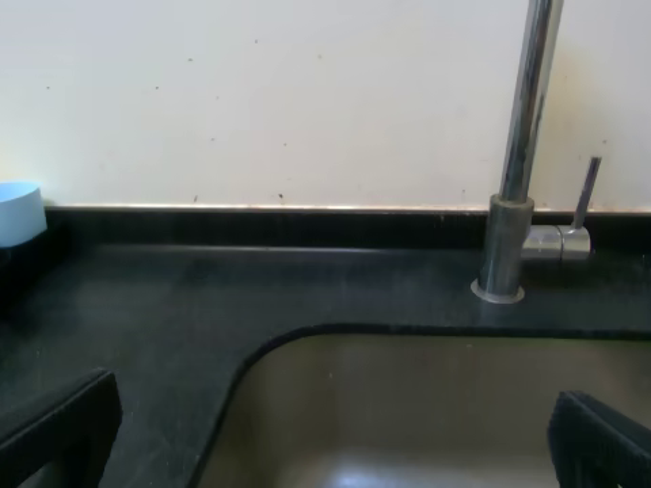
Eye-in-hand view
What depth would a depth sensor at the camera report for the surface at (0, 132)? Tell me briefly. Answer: 50.0 centimeters, roughly.
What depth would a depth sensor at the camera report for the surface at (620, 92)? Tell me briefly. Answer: Roughly 43.4 centimeters from the viewpoint.
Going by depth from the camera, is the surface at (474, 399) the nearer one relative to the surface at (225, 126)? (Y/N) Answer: Y
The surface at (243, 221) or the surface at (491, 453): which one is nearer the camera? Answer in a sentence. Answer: The surface at (491, 453) is in front.
